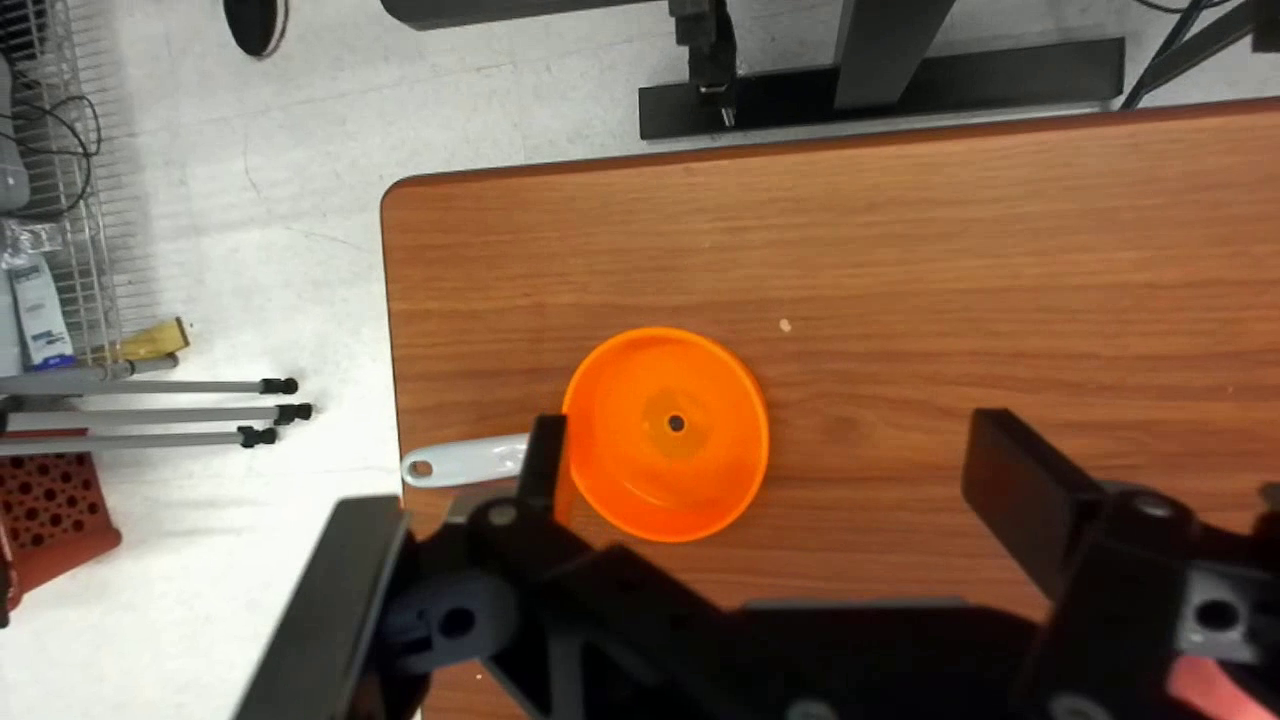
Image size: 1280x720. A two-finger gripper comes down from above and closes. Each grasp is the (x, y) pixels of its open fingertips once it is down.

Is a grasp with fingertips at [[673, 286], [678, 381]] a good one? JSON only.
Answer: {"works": true}

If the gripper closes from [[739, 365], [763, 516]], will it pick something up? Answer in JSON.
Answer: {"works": false, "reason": "finger_hits_object"}

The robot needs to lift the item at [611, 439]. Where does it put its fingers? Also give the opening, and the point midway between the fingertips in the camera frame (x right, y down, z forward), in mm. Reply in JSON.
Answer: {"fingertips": [[580, 427], [778, 407]], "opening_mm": 90, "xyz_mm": [16, 25, 326]}

